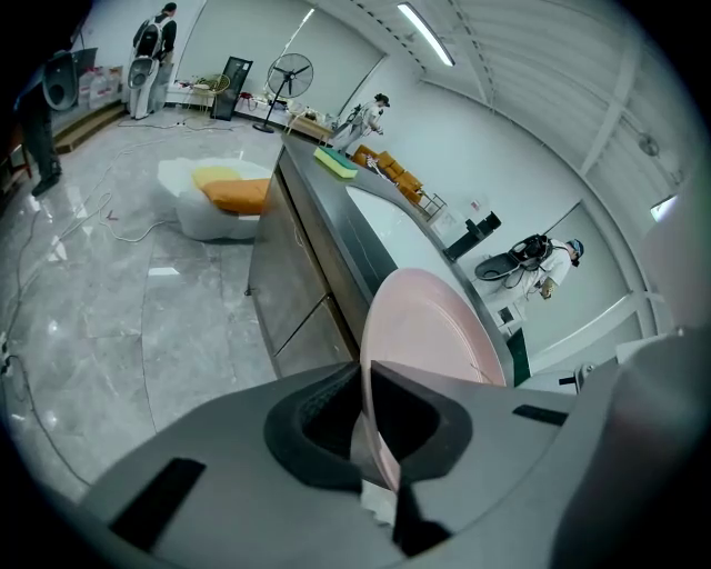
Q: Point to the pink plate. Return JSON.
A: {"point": [428, 328]}
